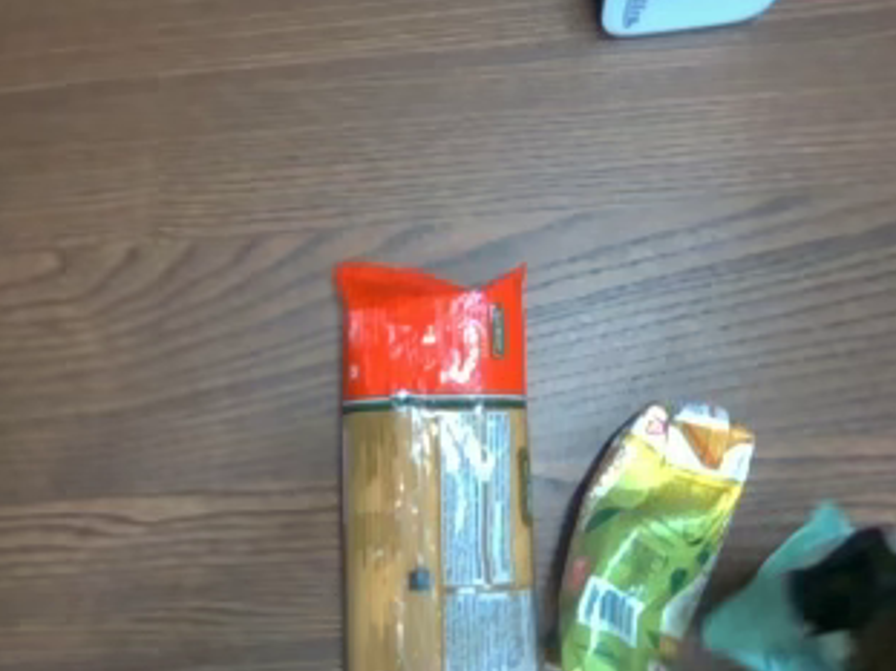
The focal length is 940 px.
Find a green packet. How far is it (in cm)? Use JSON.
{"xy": [669, 476], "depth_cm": 40.6}
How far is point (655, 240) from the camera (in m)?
0.47
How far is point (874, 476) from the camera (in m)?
0.44
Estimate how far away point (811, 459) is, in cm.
44.3
